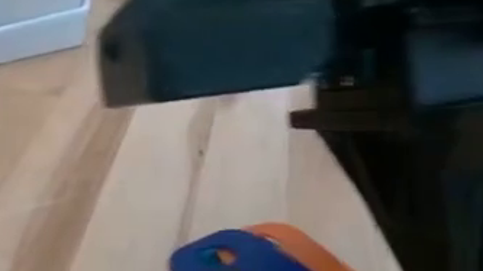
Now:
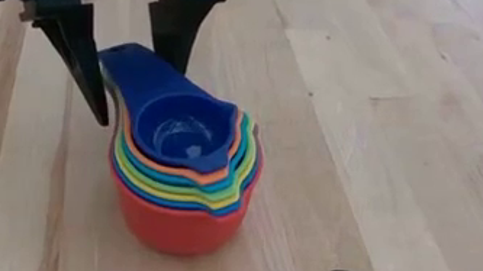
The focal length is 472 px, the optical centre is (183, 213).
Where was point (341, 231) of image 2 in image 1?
out of view
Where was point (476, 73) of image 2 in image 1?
out of view
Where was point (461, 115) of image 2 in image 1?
out of view
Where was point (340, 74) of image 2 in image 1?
out of view
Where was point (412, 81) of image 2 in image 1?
out of view
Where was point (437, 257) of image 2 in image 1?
out of view
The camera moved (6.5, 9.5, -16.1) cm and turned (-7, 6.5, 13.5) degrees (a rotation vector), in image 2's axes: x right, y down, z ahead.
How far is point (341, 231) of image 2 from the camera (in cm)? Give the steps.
Same point in image 1: out of view, so can't triangulate
Estimated depth ~ 29.6 cm
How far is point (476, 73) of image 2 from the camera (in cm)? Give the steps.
Same point in image 1: out of view, so can't triangulate
Estimated depth ~ 39.6 cm
